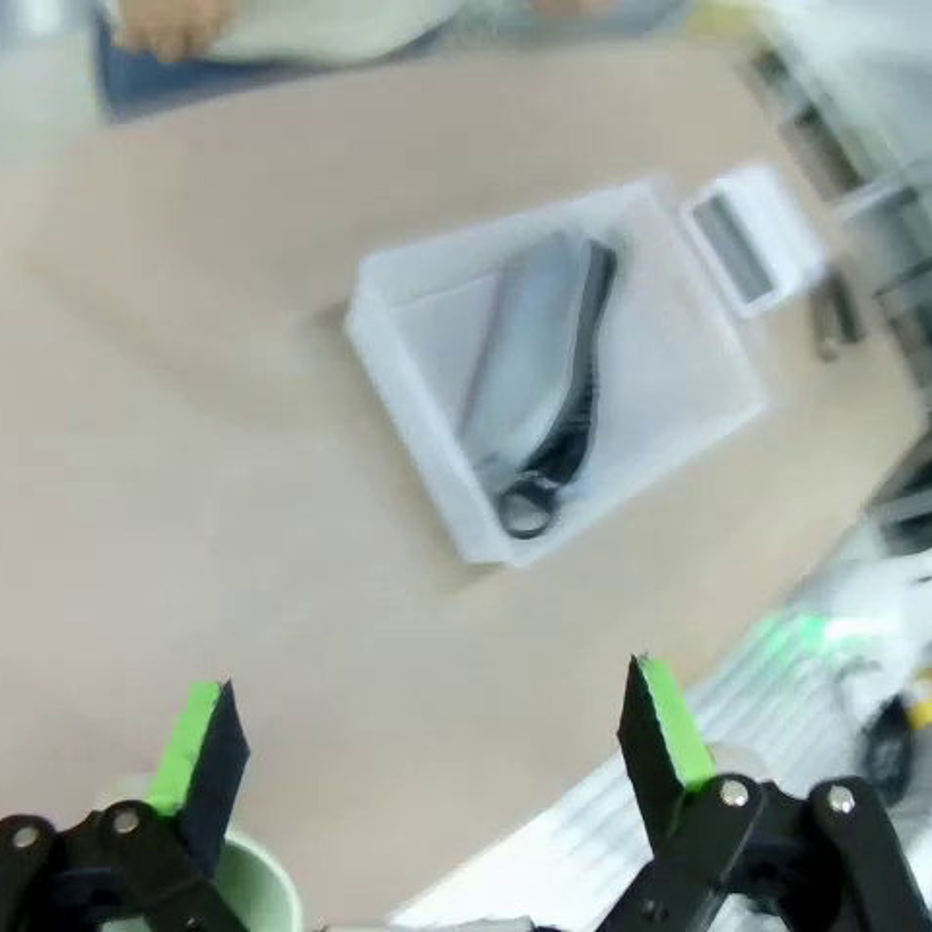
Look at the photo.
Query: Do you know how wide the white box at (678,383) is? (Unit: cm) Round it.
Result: Roughly 21 cm
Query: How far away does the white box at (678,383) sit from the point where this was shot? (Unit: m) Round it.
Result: Roughly 0.53 m
